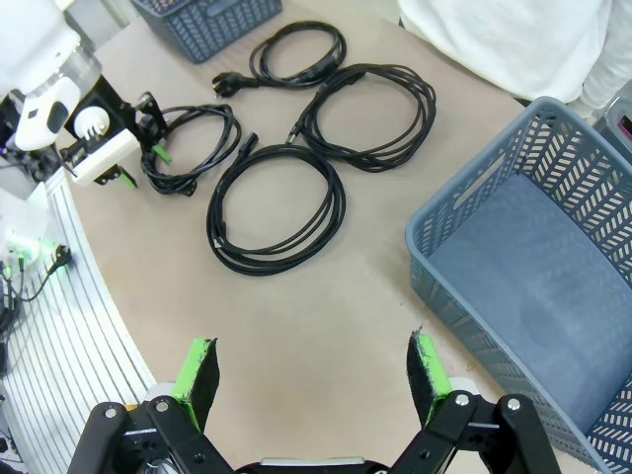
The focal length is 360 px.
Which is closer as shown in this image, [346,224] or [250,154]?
[346,224]

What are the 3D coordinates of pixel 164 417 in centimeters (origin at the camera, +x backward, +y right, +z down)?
(-8.3, -4.1, 4.7)

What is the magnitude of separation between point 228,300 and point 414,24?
493 mm

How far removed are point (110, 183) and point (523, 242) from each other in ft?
1.921

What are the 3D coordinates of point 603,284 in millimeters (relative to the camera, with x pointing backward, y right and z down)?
(-316, 334, 46)

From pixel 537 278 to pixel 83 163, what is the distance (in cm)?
48.8

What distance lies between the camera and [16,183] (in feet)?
5.332

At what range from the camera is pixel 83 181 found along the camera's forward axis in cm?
30.1

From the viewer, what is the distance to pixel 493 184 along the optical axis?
0.342 m

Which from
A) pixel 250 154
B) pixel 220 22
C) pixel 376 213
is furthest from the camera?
pixel 220 22

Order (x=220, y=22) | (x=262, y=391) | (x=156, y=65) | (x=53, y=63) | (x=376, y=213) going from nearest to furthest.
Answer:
1. (x=53, y=63)
2. (x=262, y=391)
3. (x=376, y=213)
4. (x=220, y=22)
5. (x=156, y=65)

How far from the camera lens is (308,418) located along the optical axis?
338 mm

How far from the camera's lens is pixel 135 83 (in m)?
0.574

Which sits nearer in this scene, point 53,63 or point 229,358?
point 53,63

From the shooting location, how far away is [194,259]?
0.422 m

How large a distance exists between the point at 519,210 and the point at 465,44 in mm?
253

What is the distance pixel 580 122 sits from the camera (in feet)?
0.841

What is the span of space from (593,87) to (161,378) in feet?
2.267

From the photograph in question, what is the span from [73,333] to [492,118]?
0.817 meters

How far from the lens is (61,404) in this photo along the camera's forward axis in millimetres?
537

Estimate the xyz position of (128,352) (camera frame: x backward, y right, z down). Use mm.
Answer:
(-552, -331, 189)

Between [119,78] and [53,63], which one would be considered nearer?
[53,63]

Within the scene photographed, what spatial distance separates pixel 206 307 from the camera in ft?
1.308
